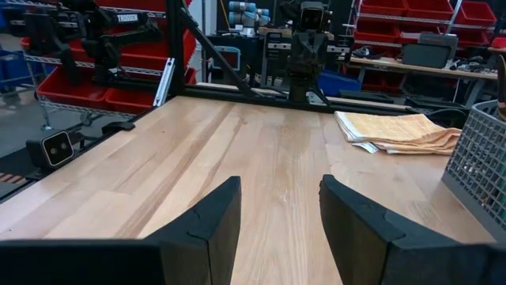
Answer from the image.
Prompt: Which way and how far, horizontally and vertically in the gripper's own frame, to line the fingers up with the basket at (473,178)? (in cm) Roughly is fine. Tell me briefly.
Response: The gripper should go 31 cm right and 12 cm down.

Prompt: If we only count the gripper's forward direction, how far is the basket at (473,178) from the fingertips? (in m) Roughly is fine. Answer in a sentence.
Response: The forward distance from the fingertips along the approach axis to the basket at (473,178) is 0.23 m.

